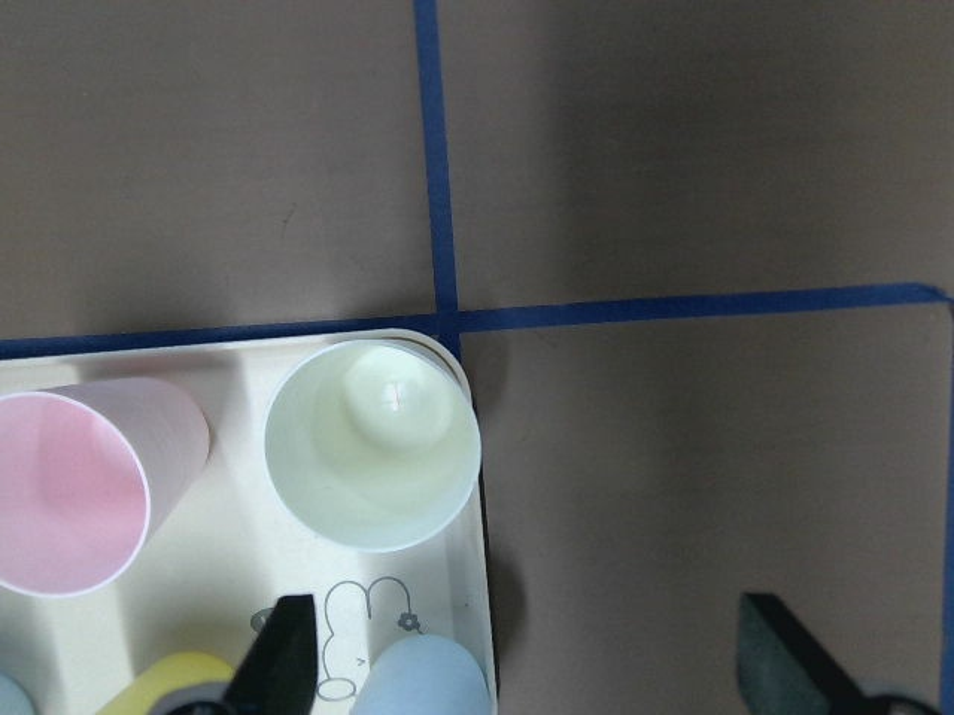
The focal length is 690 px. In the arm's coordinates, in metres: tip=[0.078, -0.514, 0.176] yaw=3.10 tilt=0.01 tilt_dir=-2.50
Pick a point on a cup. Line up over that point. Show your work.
Cup: at (100, 458)
Going straight down, the gripper lands at: (507, 443)
Error right in the picture: about -0.182 m
Error up in the picture: about 0.003 m
Picture right, in the arm's axes = (cos(yaw), sin(yaw)) = (cos(3.10), sin(3.10)) = (-0.999, 0.042)
Picture up, in the arm's axes = (-sin(yaw), cos(yaw)) = (-0.042, -0.999)
Move = error right * picture right + error up * picture up = -0.182 * (-0.999, 0.042) + 0.003 * (-0.042, -0.999) = (0.182, -0.011) m
New position = tip + move = (0.078, -0.514) + (0.182, -0.011) = (0.260, -0.525) m
Length of the move = sqrt(0.182^2 + (-0.011)^2) = 0.182 m
Already lined up (within 0.02 m)? 0.182 >= 0.02, so no
